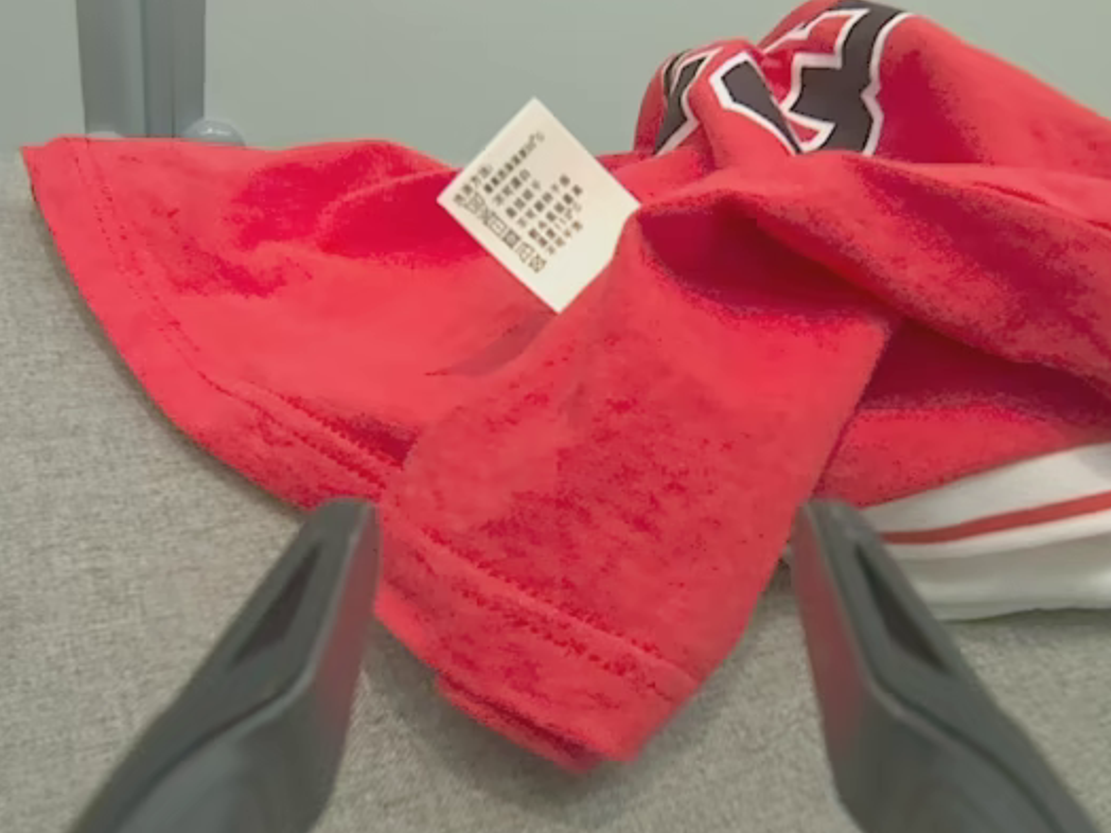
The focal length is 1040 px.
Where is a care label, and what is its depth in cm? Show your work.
Position in the image: (539, 202)
Edge pixels: (496, 255), (593, 158)
Size in the image = √((593 - 496)² + (255 - 158)²) = 137 px
Physical size ≈ 2.5 cm
Depth = focal length · physical size / size in the image = 1040 · 2.5 / 137 = 19.0 cm
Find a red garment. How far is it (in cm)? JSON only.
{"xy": [936, 291], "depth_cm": 18.3}
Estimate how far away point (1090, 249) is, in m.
0.181
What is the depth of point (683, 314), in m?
0.172
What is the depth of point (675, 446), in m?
0.166
